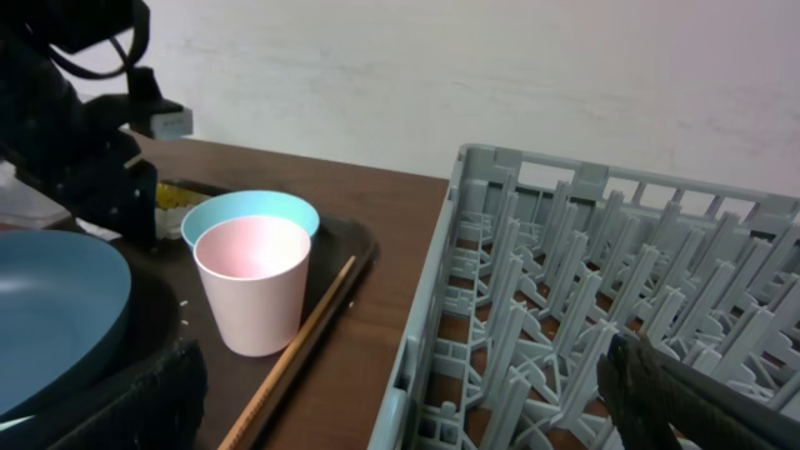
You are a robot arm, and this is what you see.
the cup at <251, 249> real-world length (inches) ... 4
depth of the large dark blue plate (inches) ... 13
